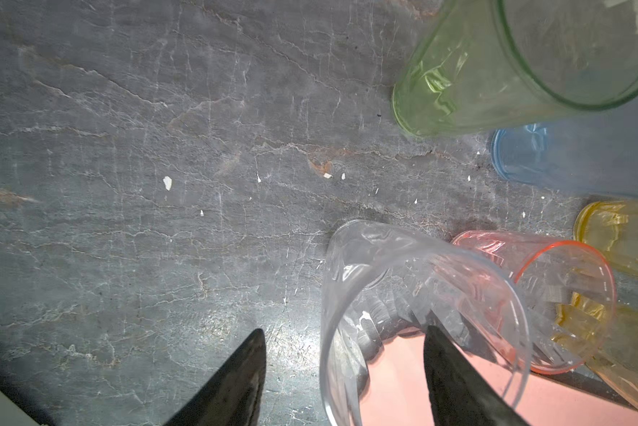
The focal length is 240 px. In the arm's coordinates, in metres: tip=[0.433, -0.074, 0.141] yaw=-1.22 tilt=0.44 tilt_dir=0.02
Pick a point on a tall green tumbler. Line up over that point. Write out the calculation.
Tall green tumbler: pixel (511, 62)
Where the gripper would land: (321, 258)
Gap right in the image ≈ 0.058 m
Gap up in the image ≈ 0.098 m
Image right, in the arm's axes = (cos(yaw), sin(yaw)) = (cos(-1.22), sin(-1.22)) = (0.344, -0.939)
Image up, in the arm's axes = (-sin(yaw), cos(yaw)) = (0.939, 0.344)
Move = gap right × image right + gap up × image up = 0.058 × (0.344, -0.939) + 0.098 × (0.939, 0.344) = (0.112, -0.021) m
New position = tip + move = (0.433, -0.074) + (0.112, -0.021) = (0.545, -0.095) m
Distance to move = √(0.112² + (-0.021)²) = 0.114 m
Lined up before the move (within 0.02 m)? 0.114 ≥ 0.02, so no
